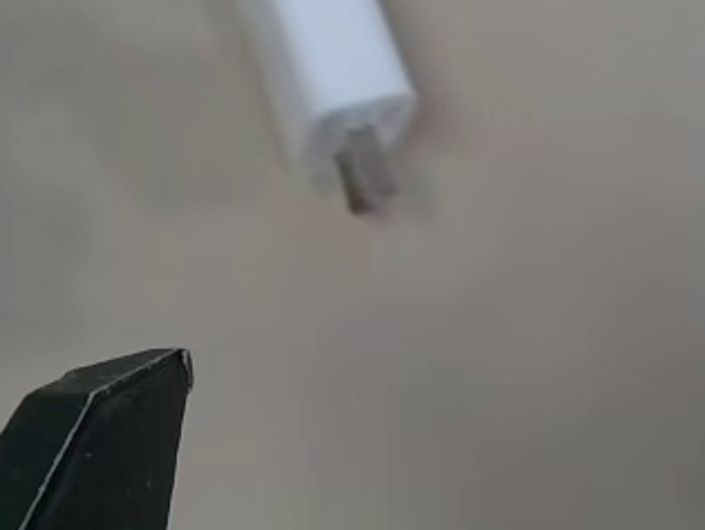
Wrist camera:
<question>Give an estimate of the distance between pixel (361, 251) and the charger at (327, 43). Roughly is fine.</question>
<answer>5 centimeters</answer>
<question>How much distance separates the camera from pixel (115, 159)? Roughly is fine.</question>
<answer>19 centimeters</answer>
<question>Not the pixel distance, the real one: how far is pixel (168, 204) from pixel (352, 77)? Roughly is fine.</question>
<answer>5 centimeters</answer>
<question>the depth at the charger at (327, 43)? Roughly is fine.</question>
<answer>17 centimeters</answer>
